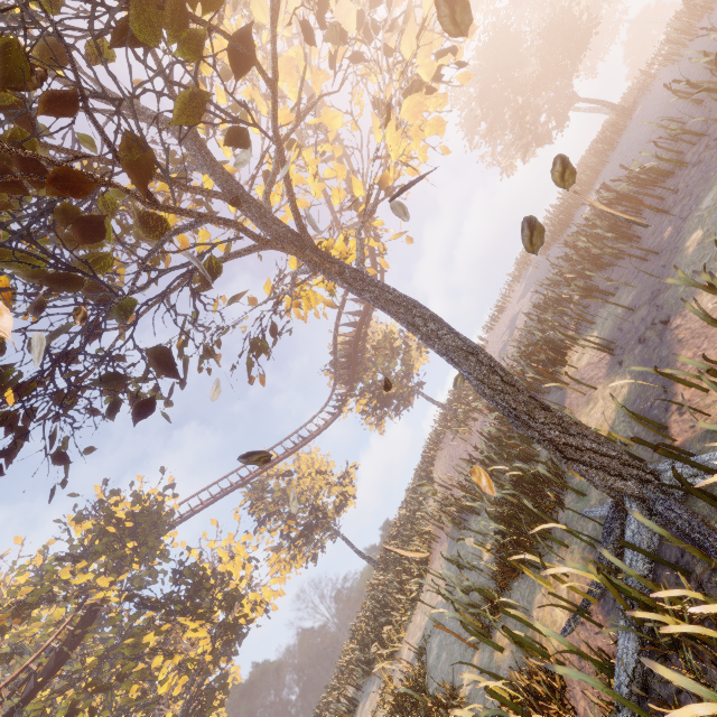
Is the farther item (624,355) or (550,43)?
(550,43)

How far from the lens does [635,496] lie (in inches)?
169

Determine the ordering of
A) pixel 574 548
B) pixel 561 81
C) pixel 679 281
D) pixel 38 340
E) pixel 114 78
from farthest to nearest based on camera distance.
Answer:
pixel 561 81 → pixel 574 548 → pixel 679 281 → pixel 114 78 → pixel 38 340

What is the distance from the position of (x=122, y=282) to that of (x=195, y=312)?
4.59m

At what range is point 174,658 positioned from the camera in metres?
16.7

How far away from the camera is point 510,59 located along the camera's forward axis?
27422mm

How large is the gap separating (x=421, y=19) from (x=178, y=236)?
247 inches

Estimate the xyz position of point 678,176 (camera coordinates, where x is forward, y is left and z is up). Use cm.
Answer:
(933, -832, 474)

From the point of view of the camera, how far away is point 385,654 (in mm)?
16641

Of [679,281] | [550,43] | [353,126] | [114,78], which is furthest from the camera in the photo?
[550,43]

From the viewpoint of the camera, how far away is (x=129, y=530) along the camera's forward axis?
23312 millimetres

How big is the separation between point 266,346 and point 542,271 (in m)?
24.6

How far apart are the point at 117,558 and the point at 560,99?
46411mm

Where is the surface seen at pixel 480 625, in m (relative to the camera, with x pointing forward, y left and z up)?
(8.20, -2.78, -6.11)

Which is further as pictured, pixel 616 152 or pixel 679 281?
pixel 616 152

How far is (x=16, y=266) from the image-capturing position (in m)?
3.36

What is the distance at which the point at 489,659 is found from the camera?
7172 mm

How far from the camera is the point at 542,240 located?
2.36 meters

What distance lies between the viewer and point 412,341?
27.6 meters

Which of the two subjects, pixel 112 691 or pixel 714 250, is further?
pixel 112 691

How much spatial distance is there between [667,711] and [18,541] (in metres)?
46.1

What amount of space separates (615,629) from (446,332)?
11.5 feet

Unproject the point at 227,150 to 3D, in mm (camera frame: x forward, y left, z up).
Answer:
(8781, 3197, 5090)
